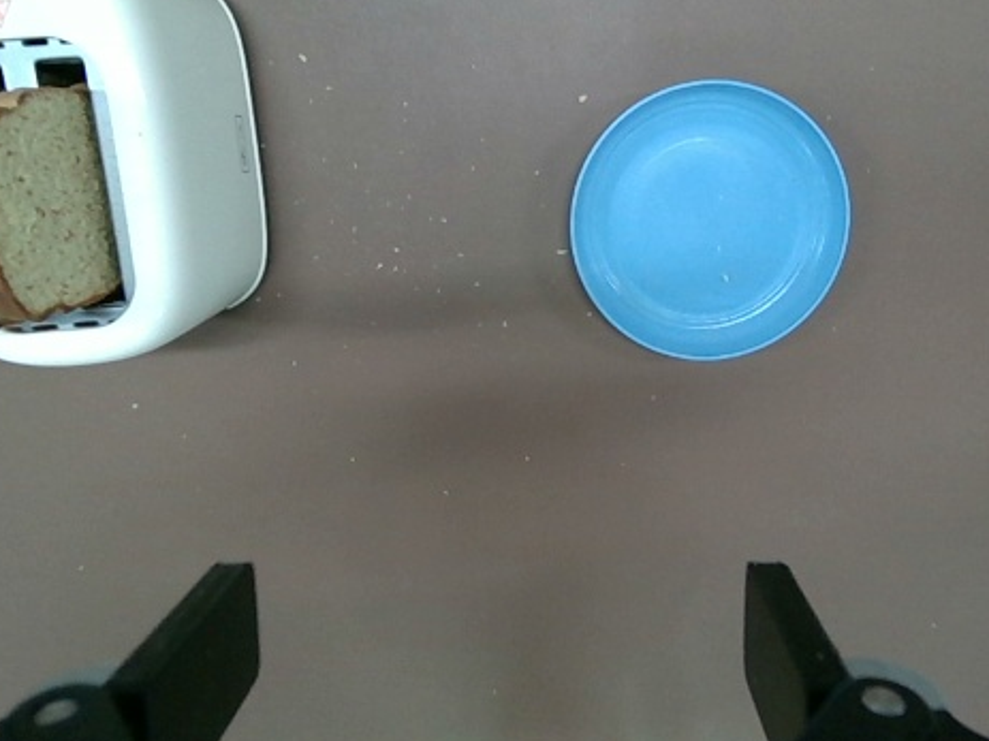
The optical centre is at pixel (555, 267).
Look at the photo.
Q: Output the position of the bread slice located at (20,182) minus the position of the fingertips, along camera axes x right, y down, z forward, in cm.
A: (-23.8, -10.2, 21.6)
Q: Suppose the fingertips of the gripper sit at the origin. Along the camera axes, x right, y down, z forward, where is the toaster, in cm?
A: (-25.6, -19.0, 24.3)
